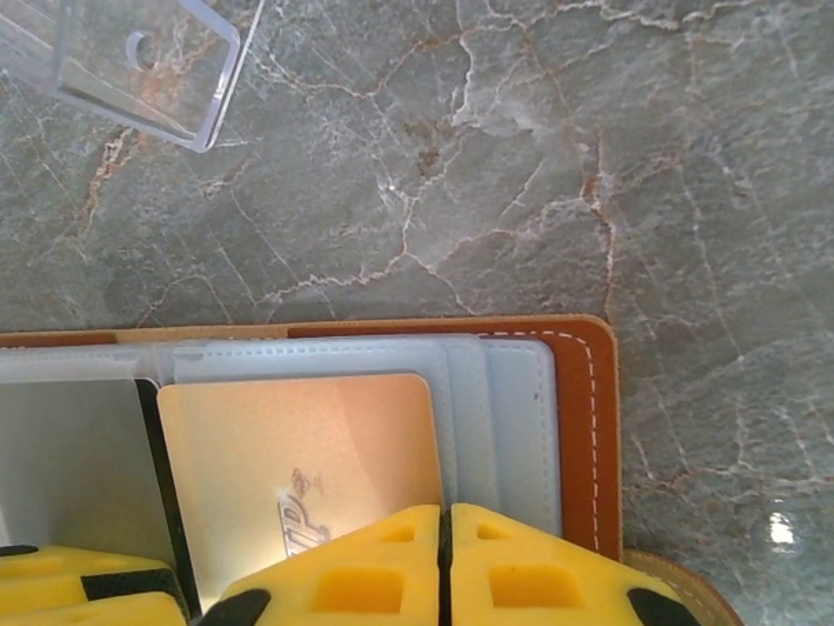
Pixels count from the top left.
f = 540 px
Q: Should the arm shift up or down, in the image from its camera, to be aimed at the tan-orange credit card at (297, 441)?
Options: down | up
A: up
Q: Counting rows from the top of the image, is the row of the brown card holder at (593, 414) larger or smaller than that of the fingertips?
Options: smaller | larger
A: smaller
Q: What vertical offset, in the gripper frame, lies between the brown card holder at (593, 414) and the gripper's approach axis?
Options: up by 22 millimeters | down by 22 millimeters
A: up by 22 millimeters
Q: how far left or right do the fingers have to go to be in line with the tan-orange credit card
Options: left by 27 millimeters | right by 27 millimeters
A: left by 27 millimeters
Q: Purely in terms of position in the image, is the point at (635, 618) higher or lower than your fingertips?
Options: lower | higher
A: lower
